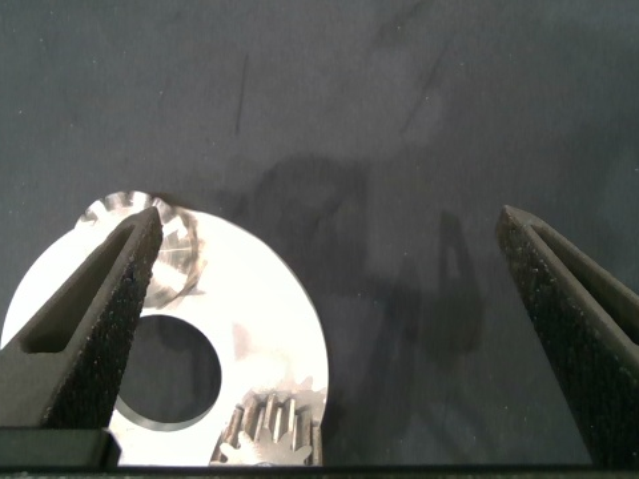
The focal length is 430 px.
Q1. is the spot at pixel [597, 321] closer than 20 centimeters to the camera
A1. Yes.

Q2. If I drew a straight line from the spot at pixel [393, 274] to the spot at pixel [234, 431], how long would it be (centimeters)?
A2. It's about 8.8 centimeters.

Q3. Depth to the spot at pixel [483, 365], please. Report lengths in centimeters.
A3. 18.8 centimeters.

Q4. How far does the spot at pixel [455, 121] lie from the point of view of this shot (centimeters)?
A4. Estimated at 17.8 centimeters.

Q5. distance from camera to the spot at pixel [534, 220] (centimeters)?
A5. 12.0 centimeters from the camera.

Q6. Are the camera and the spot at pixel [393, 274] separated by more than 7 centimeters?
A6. Yes.

